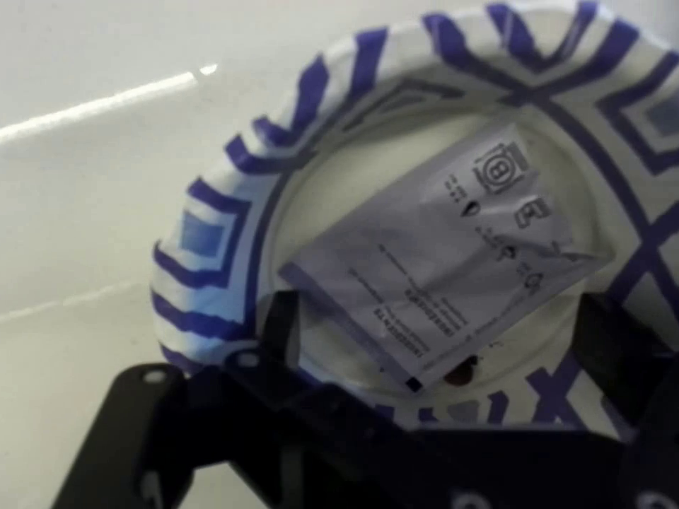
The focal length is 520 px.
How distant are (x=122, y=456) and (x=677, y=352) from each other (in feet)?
0.40

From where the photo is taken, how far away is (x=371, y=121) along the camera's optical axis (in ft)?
0.41

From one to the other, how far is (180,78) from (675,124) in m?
0.11

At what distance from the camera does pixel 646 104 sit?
10.5cm

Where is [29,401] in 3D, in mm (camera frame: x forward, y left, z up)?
(182, 109, -52)

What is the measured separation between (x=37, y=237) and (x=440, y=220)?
0.12m

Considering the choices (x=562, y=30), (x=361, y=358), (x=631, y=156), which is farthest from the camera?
(x=361, y=358)

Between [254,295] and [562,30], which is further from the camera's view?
[254,295]

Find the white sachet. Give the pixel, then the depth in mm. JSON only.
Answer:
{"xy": [448, 248], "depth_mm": 149}

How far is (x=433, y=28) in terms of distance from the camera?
92mm

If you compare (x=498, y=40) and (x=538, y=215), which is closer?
(x=498, y=40)

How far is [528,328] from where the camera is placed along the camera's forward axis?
0.17 m

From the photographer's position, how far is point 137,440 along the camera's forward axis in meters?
0.09

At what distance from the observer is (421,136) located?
0.14 meters

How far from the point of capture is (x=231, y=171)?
0.349 feet

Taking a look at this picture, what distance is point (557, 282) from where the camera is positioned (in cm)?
15.2

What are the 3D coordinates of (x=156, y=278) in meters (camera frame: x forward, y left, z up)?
(0.121, 0.043, -0.006)

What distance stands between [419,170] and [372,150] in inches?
0.55
